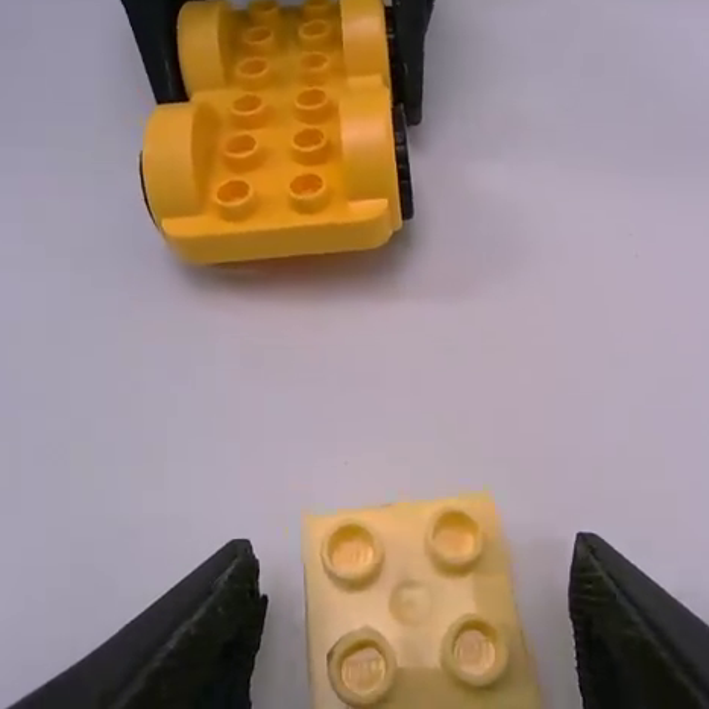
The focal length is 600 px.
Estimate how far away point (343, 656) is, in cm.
8.4
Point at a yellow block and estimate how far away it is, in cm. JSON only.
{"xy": [412, 614], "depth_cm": 8.8}
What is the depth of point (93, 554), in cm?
11.3
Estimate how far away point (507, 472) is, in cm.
12.4
